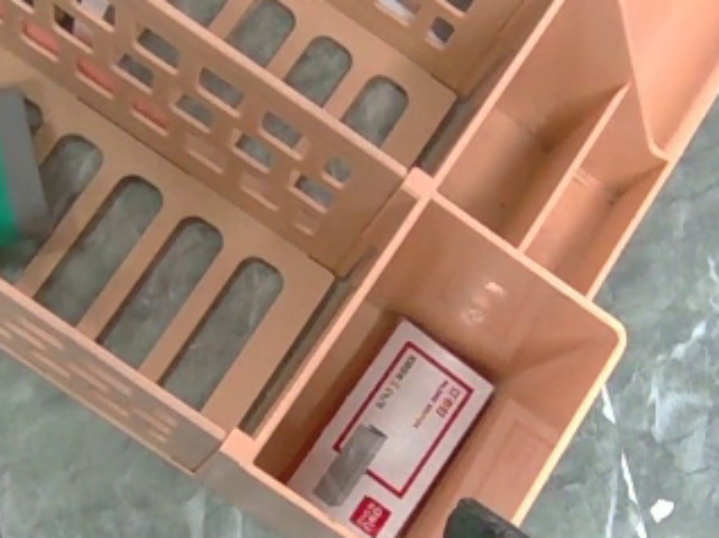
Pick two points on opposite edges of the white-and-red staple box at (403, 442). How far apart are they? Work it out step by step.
Physical span ~ 3.7 cm
Endpoints: (345, 401), (441, 468)
Span in the image = sqrt((441 - 345)**2 + (468 - 401)**2) = 117 px
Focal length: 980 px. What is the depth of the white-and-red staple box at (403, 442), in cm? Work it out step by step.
Distance from the camera = focal length * physical span / span in the image = 980 * 3.7 / 117 = 31.0 cm
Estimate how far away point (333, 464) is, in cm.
30.3
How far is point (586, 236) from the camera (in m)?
0.321
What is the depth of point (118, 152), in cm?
31.8
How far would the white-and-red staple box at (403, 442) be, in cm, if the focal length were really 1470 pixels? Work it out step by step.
Distance from the camera = focal length * physical span / span in the image = 1470 * 3.7 / 117 = 46.5 cm
